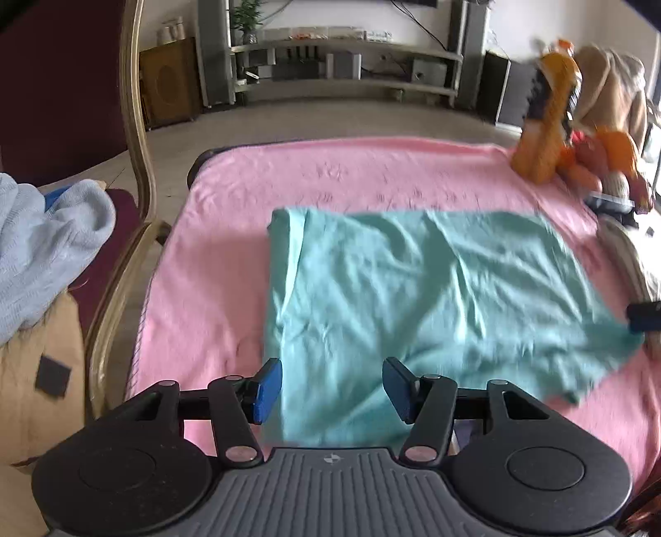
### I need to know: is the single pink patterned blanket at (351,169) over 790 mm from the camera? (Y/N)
N

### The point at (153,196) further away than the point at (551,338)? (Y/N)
Y

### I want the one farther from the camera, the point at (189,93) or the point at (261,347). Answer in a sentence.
Depth comparison of the point at (189,93) and the point at (261,347): the farther is the point at (189,93).

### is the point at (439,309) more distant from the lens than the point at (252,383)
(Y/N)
Y

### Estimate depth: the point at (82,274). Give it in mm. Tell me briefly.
The depth of the point at (82,274) is 219 mm.

